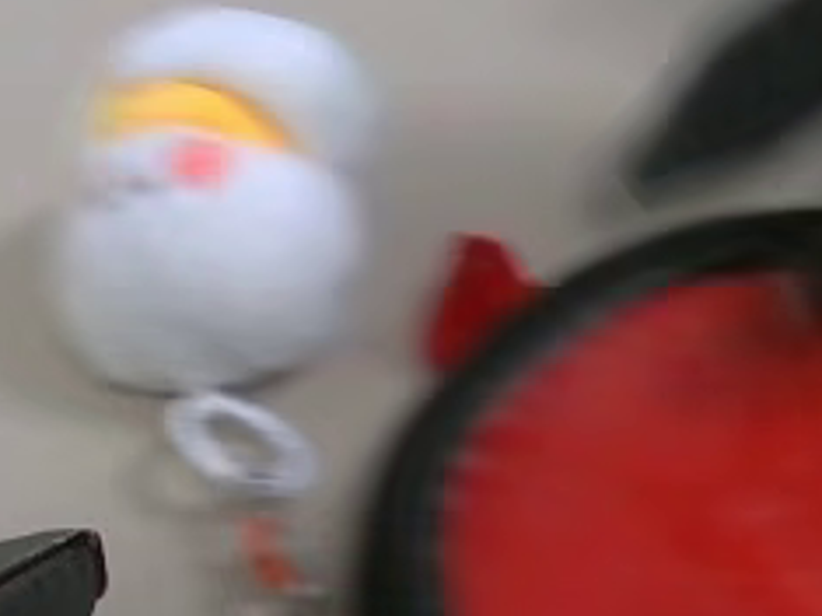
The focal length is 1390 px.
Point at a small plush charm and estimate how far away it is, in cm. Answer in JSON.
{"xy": [208, 246], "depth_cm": 20.5}
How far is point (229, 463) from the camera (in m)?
0.225
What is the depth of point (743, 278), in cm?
23.8
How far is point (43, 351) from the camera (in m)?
0.249
